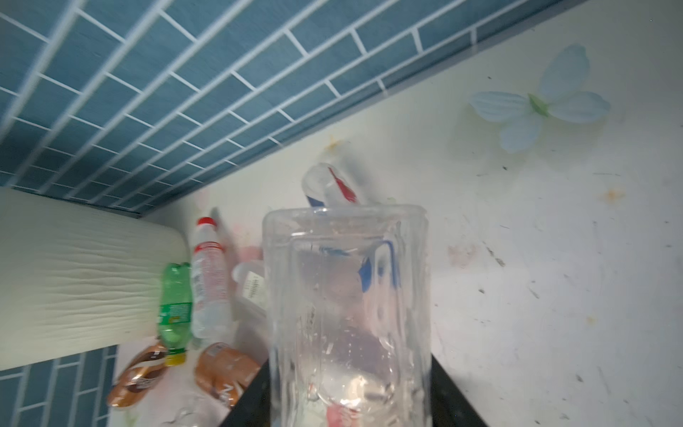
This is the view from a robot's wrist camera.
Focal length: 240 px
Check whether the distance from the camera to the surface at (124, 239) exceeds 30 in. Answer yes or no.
No.

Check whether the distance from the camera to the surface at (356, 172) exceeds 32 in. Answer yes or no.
No.

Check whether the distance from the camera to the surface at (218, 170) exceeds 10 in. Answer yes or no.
Yes.

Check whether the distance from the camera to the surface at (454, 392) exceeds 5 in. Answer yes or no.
No.

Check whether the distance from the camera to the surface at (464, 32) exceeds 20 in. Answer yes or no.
No.

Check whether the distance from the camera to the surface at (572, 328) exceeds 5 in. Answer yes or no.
Yes.

